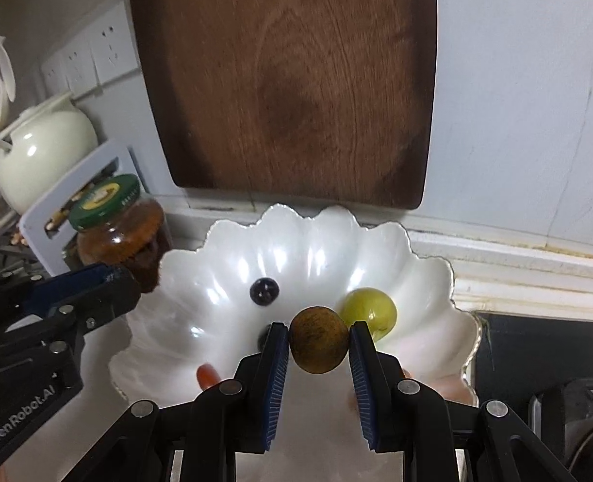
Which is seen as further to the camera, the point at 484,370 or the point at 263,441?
the point at 484,370

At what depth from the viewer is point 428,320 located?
224 millimetres

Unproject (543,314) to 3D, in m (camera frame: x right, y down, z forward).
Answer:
(0.261, 0.077, 0.230)

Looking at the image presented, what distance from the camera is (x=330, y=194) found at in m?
0.26

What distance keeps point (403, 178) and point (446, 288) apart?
95 mm

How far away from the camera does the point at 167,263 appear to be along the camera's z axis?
0.891 ft

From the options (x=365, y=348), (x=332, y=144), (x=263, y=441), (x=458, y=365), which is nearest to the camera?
(x=263, y=441)

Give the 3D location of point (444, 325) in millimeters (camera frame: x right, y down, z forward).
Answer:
(115, 66, 207)

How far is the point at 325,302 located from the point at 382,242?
8.0cm

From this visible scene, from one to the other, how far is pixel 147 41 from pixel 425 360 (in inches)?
14.90

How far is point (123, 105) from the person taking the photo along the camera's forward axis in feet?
1.01

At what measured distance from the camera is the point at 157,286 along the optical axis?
261 millimetres

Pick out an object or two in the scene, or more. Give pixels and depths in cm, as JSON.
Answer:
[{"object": "white scalloped dish", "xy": [431, 275], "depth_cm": 23.3}, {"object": "brown round fruit", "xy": [319, 340], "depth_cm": 11.2}]

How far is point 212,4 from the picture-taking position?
0.586 feet

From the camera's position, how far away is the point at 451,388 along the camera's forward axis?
0.17 metres

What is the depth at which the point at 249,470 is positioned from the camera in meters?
0.17

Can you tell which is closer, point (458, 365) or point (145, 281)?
point (458, 365)

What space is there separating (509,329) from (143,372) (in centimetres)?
33.7
